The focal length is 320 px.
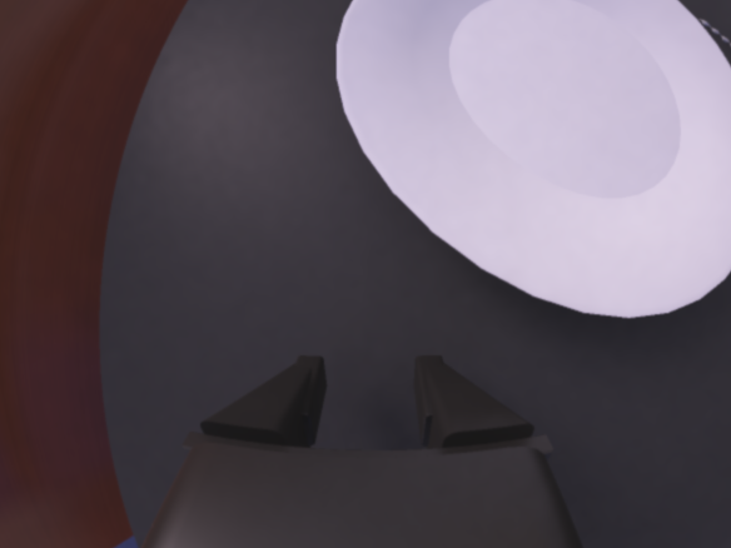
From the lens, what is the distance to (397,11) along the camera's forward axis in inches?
4.48

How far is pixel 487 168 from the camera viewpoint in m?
0.11

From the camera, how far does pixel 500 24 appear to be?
113 millimetres

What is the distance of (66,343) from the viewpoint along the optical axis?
29.4 centimetres

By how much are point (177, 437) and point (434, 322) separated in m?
0.16

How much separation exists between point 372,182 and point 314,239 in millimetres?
34

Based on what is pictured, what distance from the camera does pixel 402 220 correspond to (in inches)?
4.90

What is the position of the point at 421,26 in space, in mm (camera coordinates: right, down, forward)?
(25, -115, 117)

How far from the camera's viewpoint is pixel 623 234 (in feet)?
0.31

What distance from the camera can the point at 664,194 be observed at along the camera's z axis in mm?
91

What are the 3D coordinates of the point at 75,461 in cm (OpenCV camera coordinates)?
(-42.9, 27.5, 27.6)

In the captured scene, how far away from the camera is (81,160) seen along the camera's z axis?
0.29 meters

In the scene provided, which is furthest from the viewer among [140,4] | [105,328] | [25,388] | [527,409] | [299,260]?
[140,4]

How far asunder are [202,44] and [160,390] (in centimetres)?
22.9

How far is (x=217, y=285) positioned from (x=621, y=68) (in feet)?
0.75

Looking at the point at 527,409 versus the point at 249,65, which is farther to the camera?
the point at 249,65

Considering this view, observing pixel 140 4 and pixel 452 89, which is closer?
pixel 452 89
